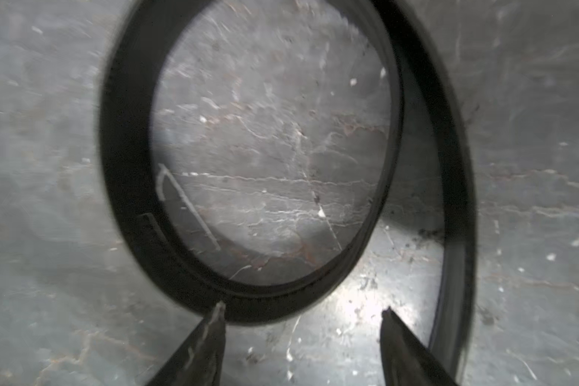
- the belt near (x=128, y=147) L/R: left
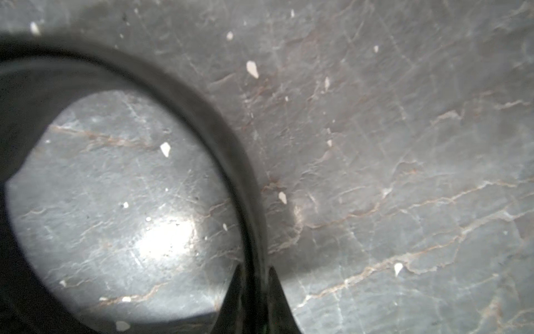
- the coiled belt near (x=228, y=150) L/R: left
